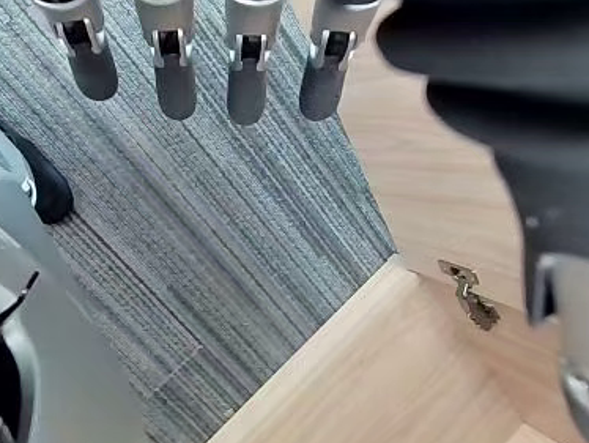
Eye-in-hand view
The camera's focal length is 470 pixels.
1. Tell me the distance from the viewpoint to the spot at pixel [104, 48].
The spot at pixel [104, 48] sits about 0.140 m away.
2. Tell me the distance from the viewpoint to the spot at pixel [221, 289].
The spot at pixel [221, 289] sits about 0.671 m away.
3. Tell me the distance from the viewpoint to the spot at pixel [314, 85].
The spot at pixel [314, 85] sits about 0.152 m away.
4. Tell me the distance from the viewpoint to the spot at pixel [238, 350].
The spot at pixel [238, 350] sits about 0.699 m away.
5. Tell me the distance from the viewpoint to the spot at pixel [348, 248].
The spot at pixel [348, 248] sits about 0.753 m away.
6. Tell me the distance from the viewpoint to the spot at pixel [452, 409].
The spot at pixel [452, 409] sits about 0.785 m away.
